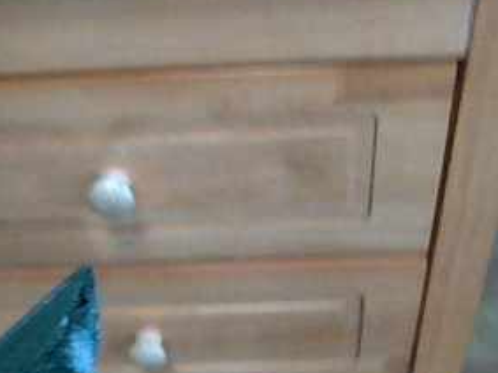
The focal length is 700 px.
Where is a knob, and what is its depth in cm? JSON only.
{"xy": [148, 354], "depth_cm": 47.9}
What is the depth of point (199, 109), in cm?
36.1
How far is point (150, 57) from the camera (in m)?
0.341
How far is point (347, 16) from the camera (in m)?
0.326
